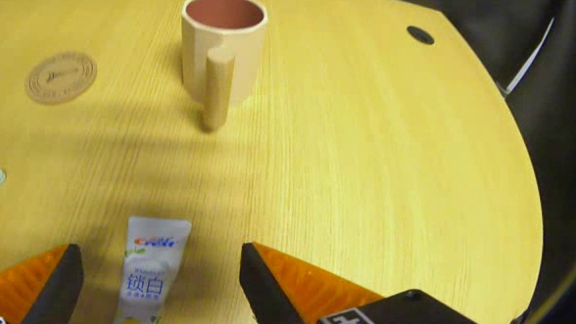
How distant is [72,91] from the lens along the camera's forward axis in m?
0.271

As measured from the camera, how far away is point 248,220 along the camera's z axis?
0.254m

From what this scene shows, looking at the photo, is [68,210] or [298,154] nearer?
[68,210]

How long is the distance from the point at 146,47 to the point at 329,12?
309 millimetres

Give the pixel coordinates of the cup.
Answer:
(221, 44)

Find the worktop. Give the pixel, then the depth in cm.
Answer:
(370,161), 32.0 cm

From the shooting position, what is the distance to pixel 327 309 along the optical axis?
0.338ft

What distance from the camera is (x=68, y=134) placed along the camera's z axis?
0.802 feet

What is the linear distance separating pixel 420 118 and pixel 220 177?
26.5 cm

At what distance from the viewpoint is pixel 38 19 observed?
1.054 ft

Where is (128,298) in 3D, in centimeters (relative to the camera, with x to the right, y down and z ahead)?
(-10.0, 11.6, 18.8)

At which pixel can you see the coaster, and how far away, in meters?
(59,77), 0.275 meters

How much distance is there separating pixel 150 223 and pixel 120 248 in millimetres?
33

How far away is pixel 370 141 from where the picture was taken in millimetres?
333

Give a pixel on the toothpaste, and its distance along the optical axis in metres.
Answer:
[145, 303], 0.190 metres

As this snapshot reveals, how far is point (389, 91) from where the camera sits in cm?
38.9

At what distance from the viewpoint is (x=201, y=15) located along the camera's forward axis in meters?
0.270

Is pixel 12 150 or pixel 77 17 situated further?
pixel 77 17

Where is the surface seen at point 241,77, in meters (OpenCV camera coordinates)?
(-0.042, -0.090, 0.288)

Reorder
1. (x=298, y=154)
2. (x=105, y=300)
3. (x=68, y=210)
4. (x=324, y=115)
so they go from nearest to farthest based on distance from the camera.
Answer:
(x=105, y=300)
(x=68, y=210)
(x=298, y=154)
(x=324, y=115)

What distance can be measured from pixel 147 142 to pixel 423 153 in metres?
0.301
